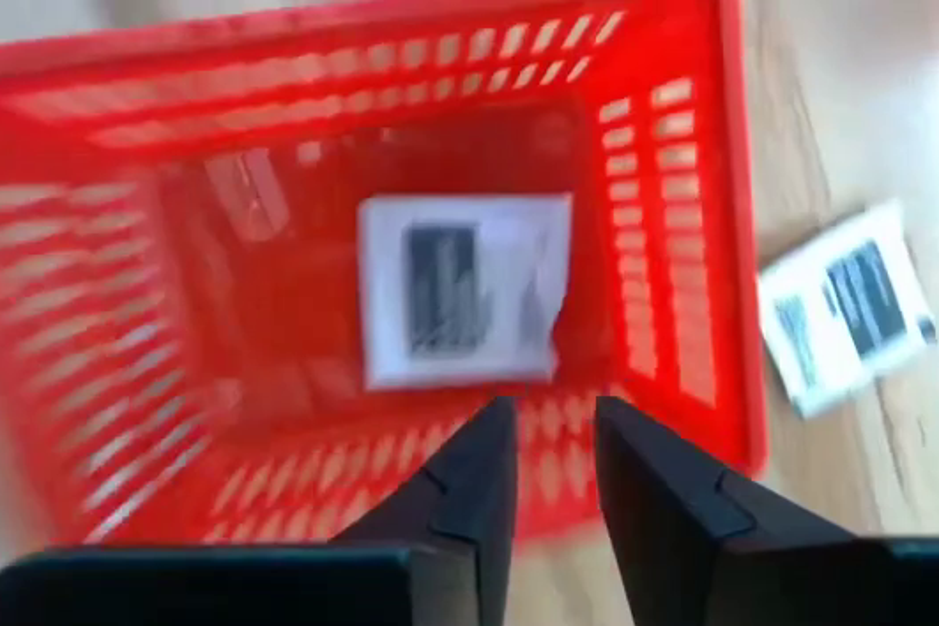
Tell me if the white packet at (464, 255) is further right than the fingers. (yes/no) No
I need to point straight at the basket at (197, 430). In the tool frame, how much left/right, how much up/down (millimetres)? Move 101 mm left and 34 mm down.
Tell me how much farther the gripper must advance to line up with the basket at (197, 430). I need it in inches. Approx. 1.9 in.
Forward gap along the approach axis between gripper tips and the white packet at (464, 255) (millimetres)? About 68 mm, forward only.
